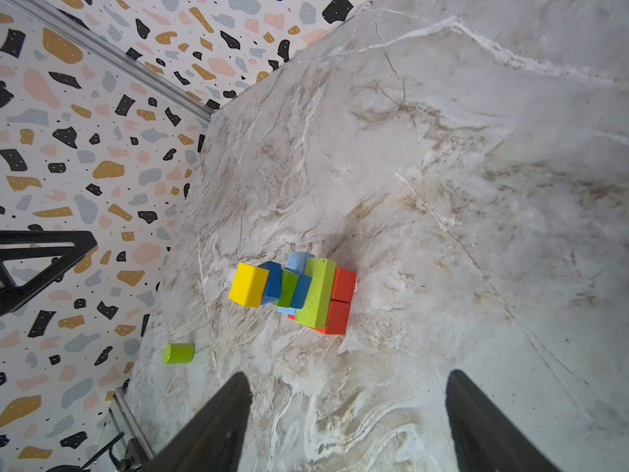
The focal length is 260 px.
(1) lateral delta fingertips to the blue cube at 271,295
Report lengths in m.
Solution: 0.063 meters to the left to line up with the blue cube at 271,295.
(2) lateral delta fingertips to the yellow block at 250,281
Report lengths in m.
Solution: 0.078 meters to the left to line up with the yellow block at 250,281.
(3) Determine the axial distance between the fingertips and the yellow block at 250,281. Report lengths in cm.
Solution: I'd say 11.6 centimeters.
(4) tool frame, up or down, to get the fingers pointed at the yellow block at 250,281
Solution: In the tool frame, the vertical direction toward the yellow block at 250,281 is down.
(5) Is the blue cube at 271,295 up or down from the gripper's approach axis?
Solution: In the tool frame, the vertical direction toward the blue cube at 271,295 is down.
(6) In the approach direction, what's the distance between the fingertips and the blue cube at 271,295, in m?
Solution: 0.118 meters from the fingertips.
